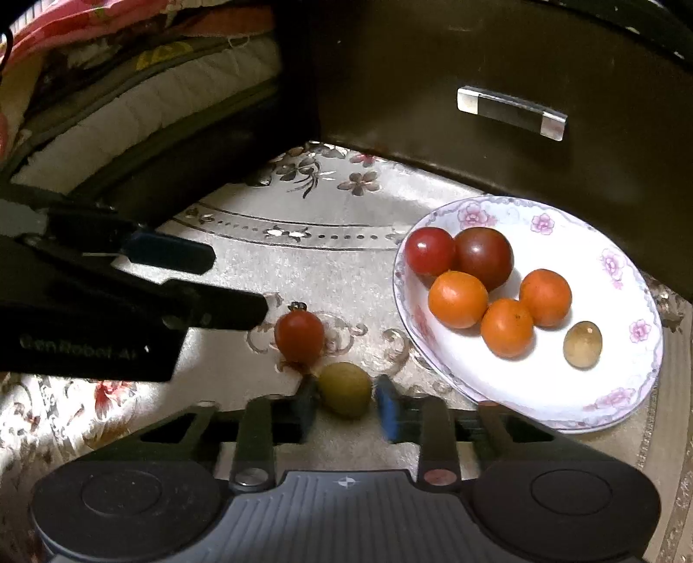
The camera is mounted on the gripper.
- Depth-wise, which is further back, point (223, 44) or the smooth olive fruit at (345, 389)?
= point (223, 44)
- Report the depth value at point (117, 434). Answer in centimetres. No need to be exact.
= 15
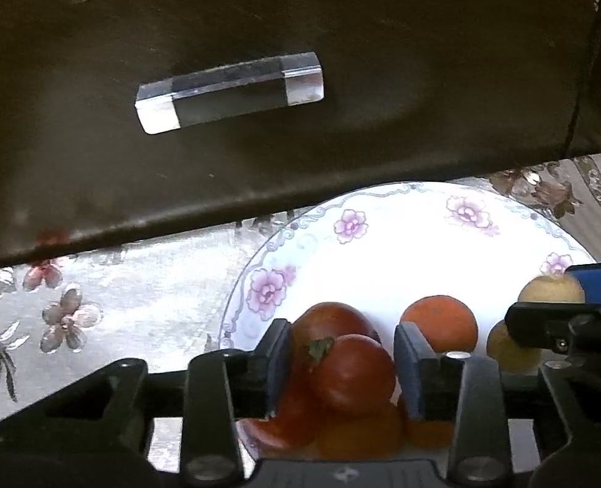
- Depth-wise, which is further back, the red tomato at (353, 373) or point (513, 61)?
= point (513, 61)
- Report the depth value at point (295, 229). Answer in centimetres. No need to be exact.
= 24
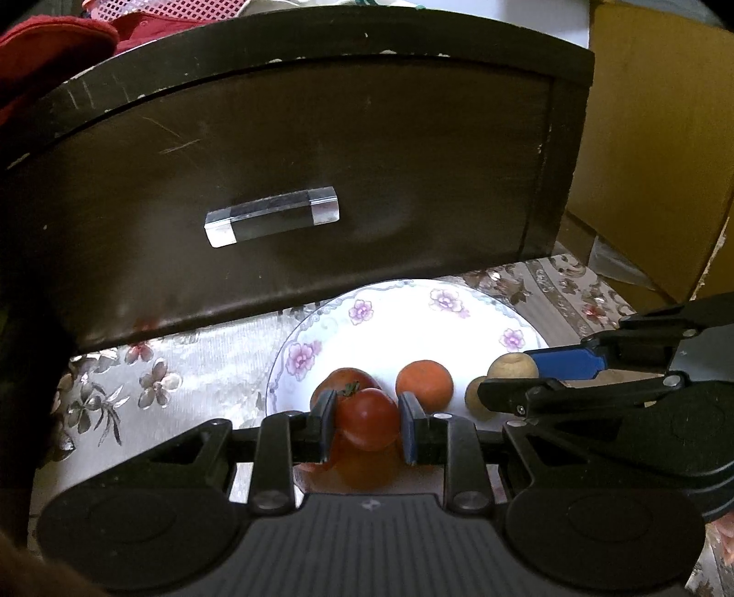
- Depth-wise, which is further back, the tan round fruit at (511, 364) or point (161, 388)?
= point (161, 388)
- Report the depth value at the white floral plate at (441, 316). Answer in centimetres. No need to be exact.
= 25
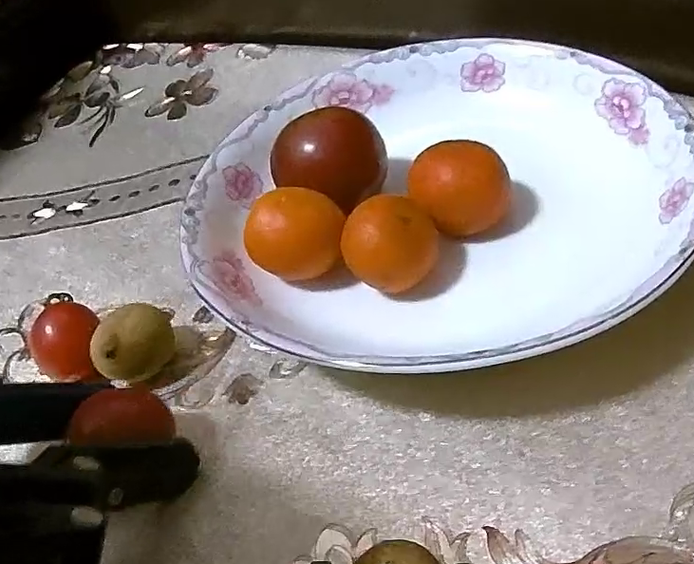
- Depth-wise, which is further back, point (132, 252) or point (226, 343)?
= point (132, 252)
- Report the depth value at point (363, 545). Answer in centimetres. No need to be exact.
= 18
